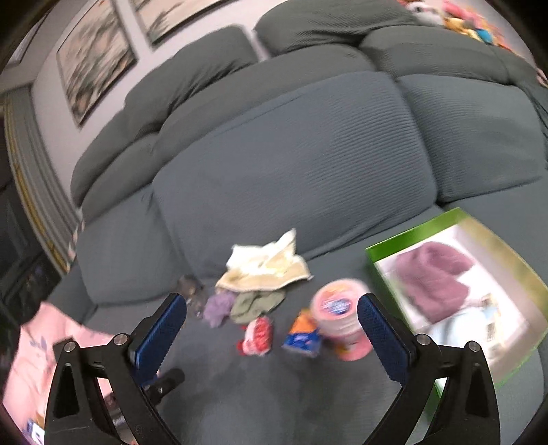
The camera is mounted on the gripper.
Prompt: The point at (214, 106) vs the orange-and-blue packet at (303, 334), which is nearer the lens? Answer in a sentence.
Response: Of the point at (214, 106) and the orange-and-blue packet at (303, 334), the lower depth value goes to the orange-and-blue packet at (303, 334).

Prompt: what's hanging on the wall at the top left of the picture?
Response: framed pictures

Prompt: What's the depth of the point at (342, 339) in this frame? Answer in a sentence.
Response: The camera depth at the point at (342, 339) is 0.194 metres.

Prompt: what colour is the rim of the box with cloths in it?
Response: the rim of the box is green.

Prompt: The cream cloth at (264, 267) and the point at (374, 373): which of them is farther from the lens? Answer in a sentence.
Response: Seen from the camera, of the cream cloth at (264, 267) and the point at (374, 373) the further one is the cream cloth at (264, 267).

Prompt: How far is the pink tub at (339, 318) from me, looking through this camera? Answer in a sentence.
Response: In this image, the depth of the pink tub at (339, 318) is roughly 0.187 metres.

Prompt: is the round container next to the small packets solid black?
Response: no, the round container is pink and white, not black.

